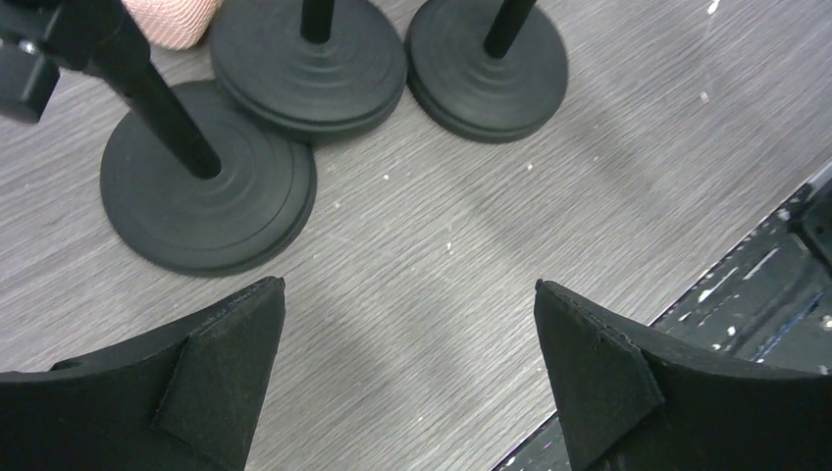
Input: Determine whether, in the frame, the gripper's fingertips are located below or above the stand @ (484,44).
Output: Below
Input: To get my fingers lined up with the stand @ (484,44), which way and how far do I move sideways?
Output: Right 4.6 cm
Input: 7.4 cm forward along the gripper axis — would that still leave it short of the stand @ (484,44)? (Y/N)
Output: Y
